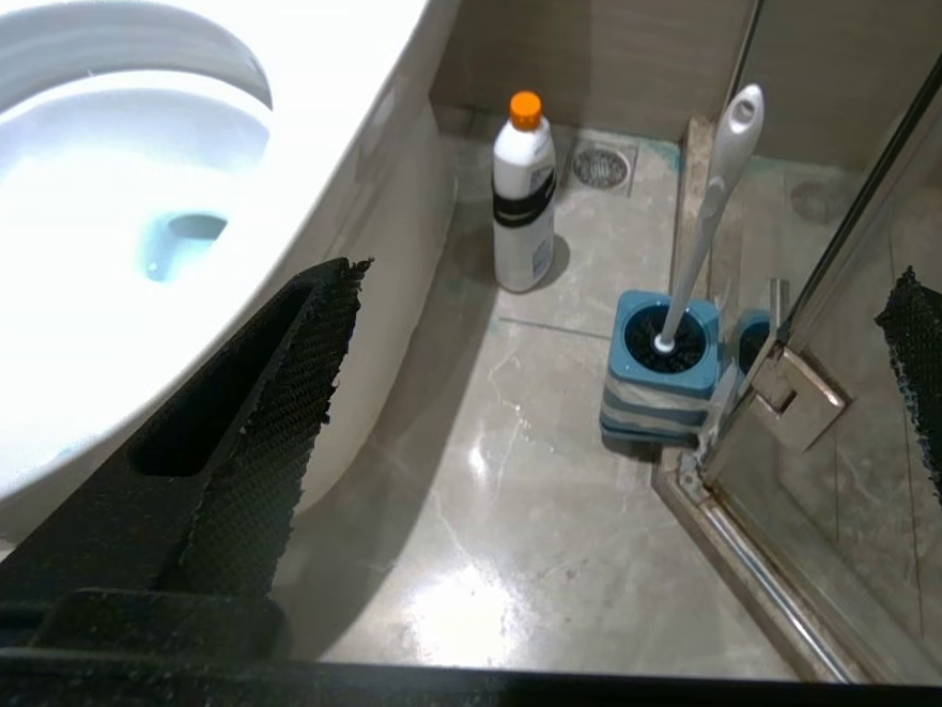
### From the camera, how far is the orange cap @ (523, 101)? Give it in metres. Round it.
Its depth is about 0.68 metres.

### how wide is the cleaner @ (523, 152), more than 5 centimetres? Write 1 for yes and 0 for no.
1

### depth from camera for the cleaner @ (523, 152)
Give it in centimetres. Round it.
Depth: 70 centimetres.

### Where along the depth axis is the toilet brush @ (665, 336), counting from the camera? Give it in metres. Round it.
The camera is 0.64 metres from the toilet brush @ (665, 336).

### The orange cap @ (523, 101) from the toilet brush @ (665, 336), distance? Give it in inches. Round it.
I'd say 11 inches.

